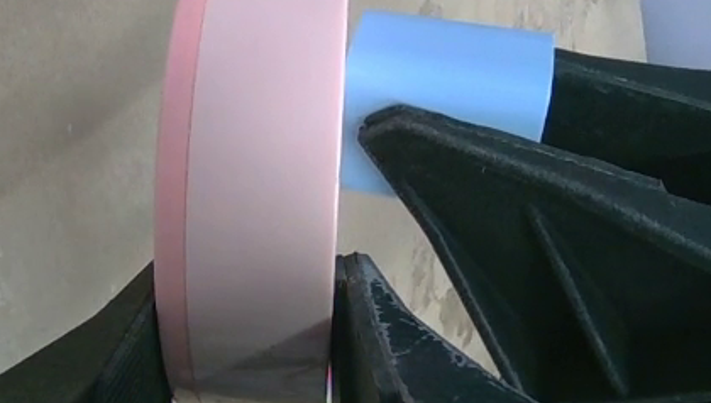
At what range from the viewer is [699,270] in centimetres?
14.9

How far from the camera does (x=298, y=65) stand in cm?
10.9

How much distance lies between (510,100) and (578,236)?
0.03 metres

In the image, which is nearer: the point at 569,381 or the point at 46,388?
the point at 46,388

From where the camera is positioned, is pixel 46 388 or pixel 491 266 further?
pixel 491 266

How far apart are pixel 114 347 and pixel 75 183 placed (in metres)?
0.15

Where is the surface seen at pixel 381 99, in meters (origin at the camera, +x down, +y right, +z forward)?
(-0.022, 0.005, 0.152)

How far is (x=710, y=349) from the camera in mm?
158

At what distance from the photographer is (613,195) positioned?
0.14 meters

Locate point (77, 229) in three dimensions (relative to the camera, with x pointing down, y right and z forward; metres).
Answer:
(0.009, -0.091, 0.234)

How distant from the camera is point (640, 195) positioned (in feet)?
0.48

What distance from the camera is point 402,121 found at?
14.8 centimetres

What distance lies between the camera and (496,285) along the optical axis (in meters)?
0.17

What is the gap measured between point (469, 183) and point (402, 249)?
241 millimetres

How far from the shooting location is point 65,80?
22.5 cm

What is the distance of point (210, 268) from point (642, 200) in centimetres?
8.6

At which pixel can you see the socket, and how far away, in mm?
[246,102], 107 mm

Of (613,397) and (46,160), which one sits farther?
(46,160)
